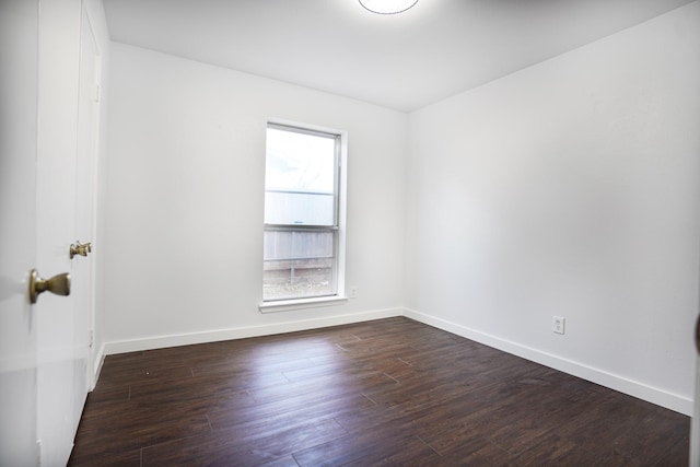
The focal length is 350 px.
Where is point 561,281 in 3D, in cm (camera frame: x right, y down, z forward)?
(163, 37, 273)

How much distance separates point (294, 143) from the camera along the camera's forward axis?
12.1 feet

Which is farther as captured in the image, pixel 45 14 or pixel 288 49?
pixel 288 49

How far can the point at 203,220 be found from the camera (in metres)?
3.12

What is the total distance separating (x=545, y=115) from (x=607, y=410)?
2145 millimetres

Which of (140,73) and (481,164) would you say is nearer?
(140,73)

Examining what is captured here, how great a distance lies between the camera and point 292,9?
2.29 m

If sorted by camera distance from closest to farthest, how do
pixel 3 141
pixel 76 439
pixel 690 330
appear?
pixel 3 141
pixel 76 439
pixel 690 330

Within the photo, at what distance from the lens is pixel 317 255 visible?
12.7 ft

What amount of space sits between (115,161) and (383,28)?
2.28m

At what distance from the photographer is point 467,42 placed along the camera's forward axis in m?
2.62

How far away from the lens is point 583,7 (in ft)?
7.18

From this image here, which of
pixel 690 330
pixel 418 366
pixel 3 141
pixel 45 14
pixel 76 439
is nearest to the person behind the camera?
pixel 3 141

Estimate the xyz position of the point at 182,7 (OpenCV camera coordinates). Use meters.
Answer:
(-1.09, -1.47, 2.29)

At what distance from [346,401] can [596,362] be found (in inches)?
71.8

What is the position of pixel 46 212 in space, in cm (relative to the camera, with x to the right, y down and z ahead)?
(-98, -7, 114)

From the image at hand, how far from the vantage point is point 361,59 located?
2955 millimetres

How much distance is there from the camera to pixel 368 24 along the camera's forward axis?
2.44 meters

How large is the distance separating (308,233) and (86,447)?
251 cm

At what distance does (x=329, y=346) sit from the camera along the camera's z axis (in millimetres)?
3143

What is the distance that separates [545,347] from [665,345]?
2.58 ft

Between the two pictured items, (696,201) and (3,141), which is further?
(696,201)

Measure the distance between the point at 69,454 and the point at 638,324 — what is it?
3.23m
